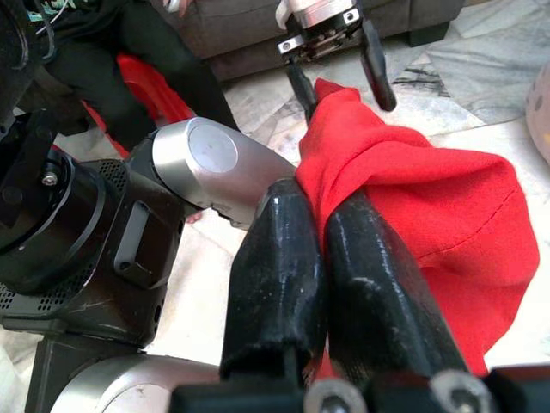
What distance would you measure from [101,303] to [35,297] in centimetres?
4.0

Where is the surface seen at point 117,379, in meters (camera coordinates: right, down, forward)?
(-0.095, 0.107, 0.208)

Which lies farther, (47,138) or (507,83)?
(507,83)

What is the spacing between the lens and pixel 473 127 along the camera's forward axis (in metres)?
0.974

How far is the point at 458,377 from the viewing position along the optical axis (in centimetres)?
5.5

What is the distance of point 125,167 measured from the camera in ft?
0.850

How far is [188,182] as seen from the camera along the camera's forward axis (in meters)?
0.297

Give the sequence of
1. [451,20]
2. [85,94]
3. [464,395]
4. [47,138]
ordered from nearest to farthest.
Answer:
[464,395] < [47,138] < [85,94] < [451,20]

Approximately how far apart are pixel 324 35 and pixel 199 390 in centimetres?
30.9

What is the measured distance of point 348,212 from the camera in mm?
66

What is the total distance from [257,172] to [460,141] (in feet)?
2.736

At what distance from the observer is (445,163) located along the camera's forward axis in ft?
0.275

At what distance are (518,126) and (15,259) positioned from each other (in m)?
1.120

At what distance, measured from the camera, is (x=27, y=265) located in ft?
0.684

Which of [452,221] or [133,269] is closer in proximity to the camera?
[452,221]

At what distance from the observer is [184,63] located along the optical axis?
0.873 metres

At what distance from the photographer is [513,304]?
111 mm

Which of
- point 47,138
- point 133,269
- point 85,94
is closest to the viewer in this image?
point 47,138

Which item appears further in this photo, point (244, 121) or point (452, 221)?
point (244, 121)

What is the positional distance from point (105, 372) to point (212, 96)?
816 millimetres

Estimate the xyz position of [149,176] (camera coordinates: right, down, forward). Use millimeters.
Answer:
(-106, -21, 292)

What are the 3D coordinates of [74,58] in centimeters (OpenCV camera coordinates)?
(-51.3, -36.5, 88.4)

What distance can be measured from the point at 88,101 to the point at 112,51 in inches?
5.86
